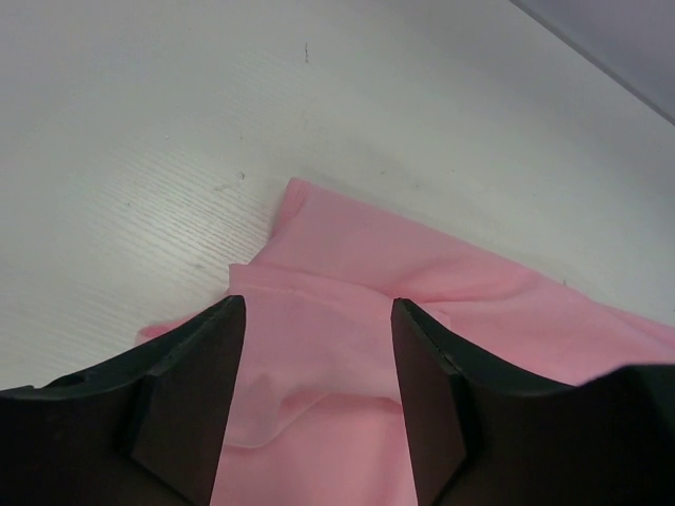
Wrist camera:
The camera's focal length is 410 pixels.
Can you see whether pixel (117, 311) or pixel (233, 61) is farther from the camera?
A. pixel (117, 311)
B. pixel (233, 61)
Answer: B
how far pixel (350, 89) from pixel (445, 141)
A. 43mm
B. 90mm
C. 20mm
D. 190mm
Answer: B
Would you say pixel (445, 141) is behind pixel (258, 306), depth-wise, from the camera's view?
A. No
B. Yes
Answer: B
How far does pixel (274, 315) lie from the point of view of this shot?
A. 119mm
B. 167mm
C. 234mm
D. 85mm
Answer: C
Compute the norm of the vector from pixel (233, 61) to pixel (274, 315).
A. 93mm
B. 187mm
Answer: B
